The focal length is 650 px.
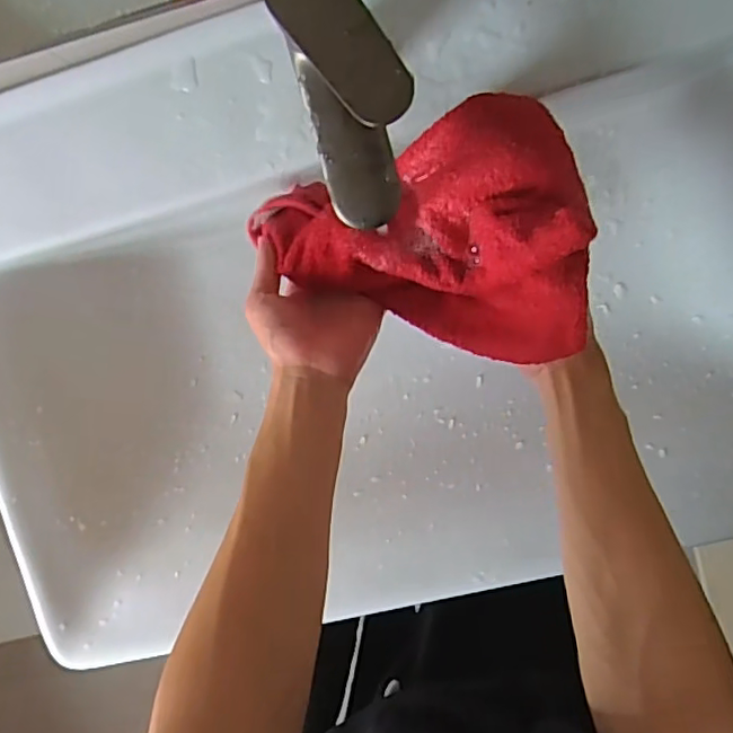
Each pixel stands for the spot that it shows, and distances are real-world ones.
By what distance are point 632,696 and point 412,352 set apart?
0.368 meters

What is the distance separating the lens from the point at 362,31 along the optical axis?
34.3cm

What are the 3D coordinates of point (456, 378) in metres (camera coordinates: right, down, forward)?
(0.088, 0.012, 0.639)

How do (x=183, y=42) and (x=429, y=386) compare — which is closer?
(x=183, y=42)

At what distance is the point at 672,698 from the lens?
0.353 meters

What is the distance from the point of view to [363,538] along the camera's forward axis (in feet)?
1.891

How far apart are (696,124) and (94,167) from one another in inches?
20.26

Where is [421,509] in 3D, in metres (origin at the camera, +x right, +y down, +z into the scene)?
(0.049, 0.127, 0.583)

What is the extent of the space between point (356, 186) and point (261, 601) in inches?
10.03

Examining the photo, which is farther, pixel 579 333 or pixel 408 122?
pixel 408 122

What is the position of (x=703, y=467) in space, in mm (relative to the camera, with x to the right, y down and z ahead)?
(274, 82, 533)

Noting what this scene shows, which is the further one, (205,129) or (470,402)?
(470,402)

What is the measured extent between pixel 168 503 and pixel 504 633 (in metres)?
0.341

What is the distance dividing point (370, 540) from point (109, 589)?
25.3cm

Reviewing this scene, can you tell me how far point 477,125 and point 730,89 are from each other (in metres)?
0.244

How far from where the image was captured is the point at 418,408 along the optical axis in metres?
0.637

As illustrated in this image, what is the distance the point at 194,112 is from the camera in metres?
0.525

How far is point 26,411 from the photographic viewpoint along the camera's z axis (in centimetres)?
59.6

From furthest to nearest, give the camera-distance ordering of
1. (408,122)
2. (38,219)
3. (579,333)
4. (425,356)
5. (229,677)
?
(425,356) > (38,219) > (408,122) > (579,333) > (229,677)

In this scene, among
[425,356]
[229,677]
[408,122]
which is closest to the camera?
[229,677]

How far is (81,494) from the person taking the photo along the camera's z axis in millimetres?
614

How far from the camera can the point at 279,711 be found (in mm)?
344

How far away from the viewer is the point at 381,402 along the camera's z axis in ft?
2.128
